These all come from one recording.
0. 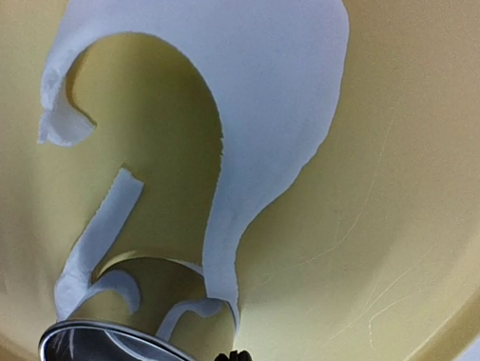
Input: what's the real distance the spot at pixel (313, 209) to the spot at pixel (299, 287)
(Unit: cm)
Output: 2.8
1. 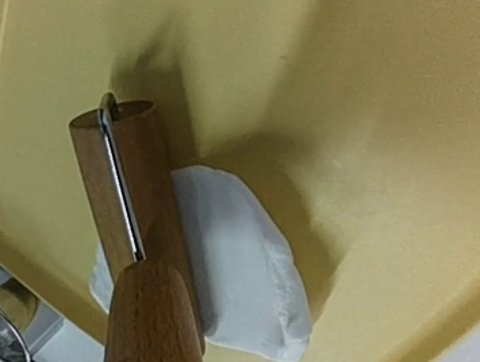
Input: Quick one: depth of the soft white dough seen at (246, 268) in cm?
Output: 15.6
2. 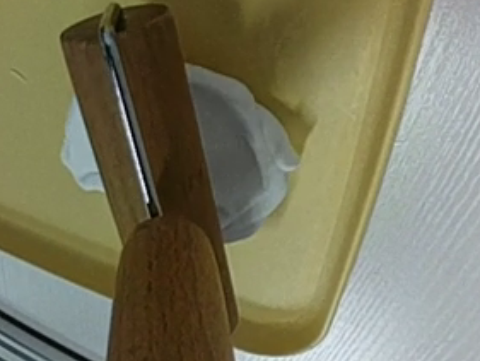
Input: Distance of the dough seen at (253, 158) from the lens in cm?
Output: 17.3
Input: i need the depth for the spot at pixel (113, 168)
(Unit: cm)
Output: 14.4
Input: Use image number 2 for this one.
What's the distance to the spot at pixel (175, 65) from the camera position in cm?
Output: 14.3
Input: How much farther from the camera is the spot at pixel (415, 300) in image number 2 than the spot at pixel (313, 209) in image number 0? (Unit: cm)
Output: 12.4
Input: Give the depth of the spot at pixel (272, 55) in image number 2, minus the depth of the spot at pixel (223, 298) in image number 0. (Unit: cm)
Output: 7.0
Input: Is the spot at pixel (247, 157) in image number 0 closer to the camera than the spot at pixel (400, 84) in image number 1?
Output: Yes
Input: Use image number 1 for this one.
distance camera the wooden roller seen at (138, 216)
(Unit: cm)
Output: 14.1
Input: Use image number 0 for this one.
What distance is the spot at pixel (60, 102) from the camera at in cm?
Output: 8.3
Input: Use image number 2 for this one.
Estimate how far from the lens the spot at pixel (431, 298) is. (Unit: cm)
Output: 21.1
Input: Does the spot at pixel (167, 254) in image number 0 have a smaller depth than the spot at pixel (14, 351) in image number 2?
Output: Yes
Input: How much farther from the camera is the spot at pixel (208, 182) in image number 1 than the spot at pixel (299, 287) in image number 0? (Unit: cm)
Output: 5.3
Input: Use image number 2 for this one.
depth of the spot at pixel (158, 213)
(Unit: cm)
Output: 14.4
